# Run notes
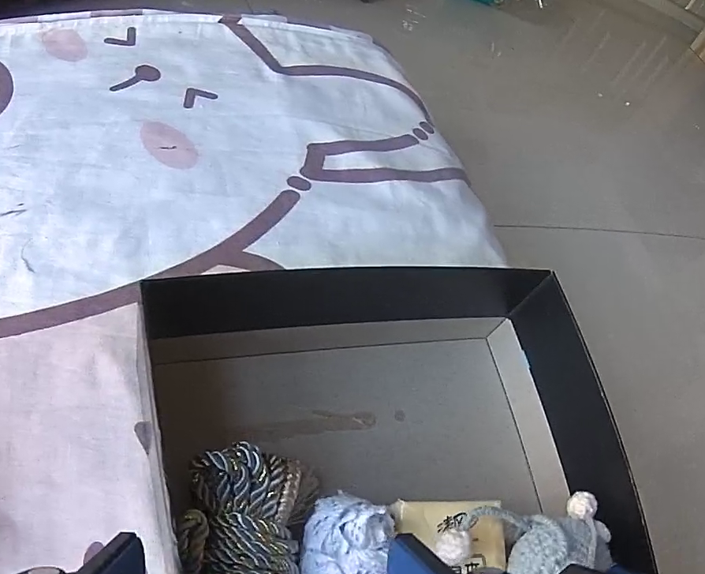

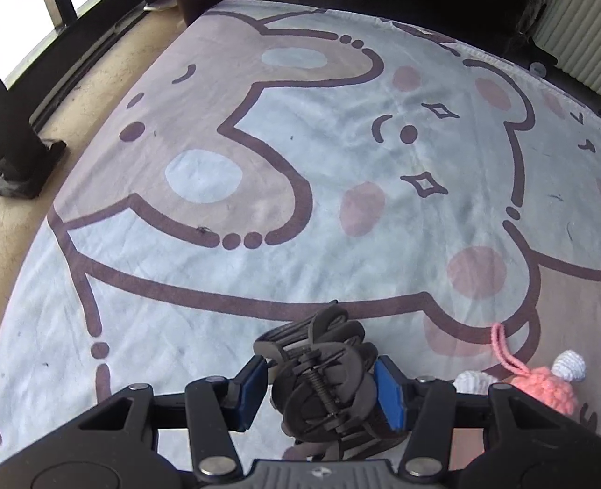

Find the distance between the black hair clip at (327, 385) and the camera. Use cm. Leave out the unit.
14.1
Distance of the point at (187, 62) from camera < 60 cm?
Yes.
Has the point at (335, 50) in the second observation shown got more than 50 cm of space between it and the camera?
No.
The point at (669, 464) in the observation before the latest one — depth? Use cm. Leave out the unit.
58.1
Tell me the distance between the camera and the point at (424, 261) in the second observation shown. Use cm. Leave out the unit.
22.5
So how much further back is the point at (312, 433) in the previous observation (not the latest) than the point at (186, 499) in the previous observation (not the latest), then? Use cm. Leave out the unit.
5.7
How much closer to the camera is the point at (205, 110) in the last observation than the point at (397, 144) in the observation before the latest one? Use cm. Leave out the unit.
12.8
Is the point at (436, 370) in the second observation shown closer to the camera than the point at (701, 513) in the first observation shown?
Yes.
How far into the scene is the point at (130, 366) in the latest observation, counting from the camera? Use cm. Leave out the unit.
19.1
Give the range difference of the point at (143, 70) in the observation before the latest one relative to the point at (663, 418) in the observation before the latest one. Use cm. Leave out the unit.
-23.2
